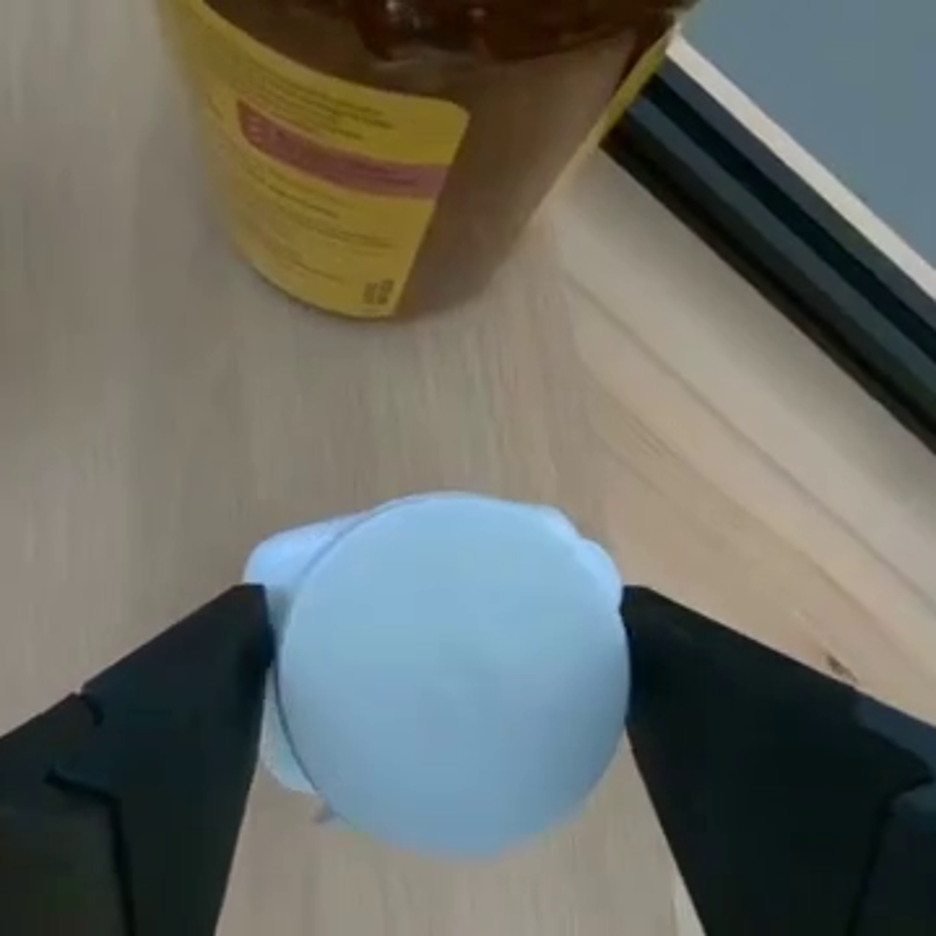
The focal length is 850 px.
the white-capped bottle seen at column 445, row 666 depth estimate:
92 millimeters
